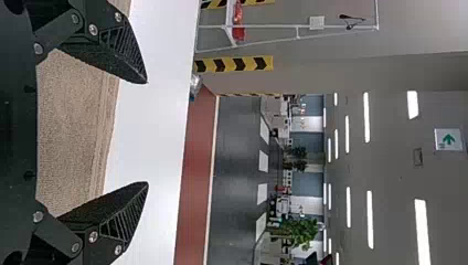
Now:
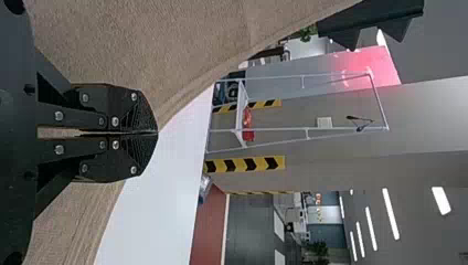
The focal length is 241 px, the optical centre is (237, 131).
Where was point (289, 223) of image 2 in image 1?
[274, 129]
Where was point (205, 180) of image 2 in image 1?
[196, 78]
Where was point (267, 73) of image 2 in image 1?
out of view
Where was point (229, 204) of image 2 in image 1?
[218, 106]
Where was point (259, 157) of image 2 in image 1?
[248, 57]
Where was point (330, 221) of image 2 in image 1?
[312, 129]
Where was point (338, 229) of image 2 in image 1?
[318, 136]
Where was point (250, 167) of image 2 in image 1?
[238, 67]
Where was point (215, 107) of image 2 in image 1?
[204, 2]
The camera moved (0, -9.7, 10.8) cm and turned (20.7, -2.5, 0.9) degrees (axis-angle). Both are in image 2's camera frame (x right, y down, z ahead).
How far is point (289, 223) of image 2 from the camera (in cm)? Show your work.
Match in image 1: (274, 129)
Lens distortion: small
Without the rotation = (274, 129) rotated by (-20.7, 2.5, -0.9) degrees = (288, 219)
Shift in y = 219 - 223 = -4 px, too small to triangulate
Depth ~ 829.7 cm
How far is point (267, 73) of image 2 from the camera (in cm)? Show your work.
Match in image 1: out of view, so can't triangulate
Depth ~ 266.9 cm
